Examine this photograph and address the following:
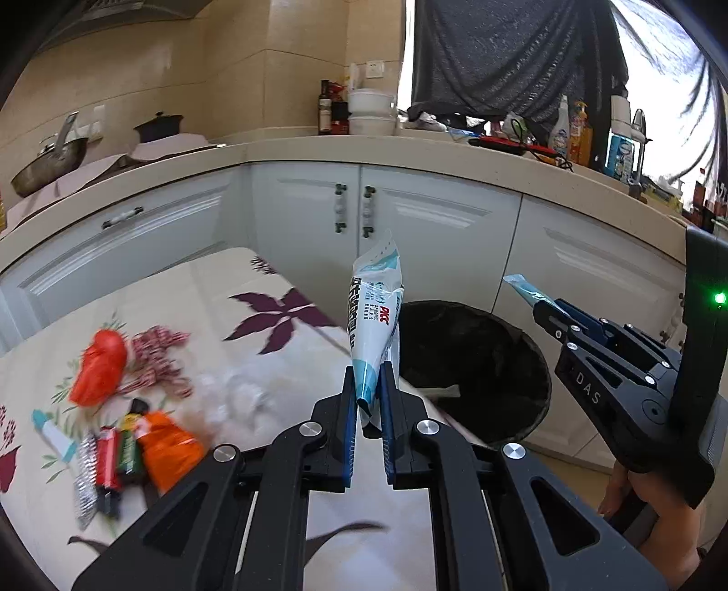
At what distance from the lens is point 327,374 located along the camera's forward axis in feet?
0.727

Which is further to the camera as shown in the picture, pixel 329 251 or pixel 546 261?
pixel 329 251

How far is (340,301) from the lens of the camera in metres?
0.785

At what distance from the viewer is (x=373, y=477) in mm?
150

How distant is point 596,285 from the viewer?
39.6 centimetres

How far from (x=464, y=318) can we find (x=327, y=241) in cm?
41.8

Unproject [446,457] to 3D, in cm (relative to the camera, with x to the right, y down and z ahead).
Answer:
(2.1, 4.1, 6.5)

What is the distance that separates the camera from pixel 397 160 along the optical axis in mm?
485

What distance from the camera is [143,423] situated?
13.0 centimetres

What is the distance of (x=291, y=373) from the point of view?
0.219 m

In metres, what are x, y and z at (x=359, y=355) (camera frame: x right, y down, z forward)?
(-0.004, 0.022, 0.120)

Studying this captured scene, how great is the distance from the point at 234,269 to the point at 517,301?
0.520 metres

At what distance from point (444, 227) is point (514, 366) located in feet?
0.985

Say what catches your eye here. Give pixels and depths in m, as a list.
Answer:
- bin (477,364): 0.436 m
- table (226,291): 0.319 m
- white-and-teal wrapper (376,318): 0.137 m

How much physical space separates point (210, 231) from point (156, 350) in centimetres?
61.0

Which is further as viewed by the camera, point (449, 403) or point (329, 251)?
point (329, 251)

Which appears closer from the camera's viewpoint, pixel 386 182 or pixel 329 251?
pixel 386 182

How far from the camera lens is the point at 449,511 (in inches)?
1.86
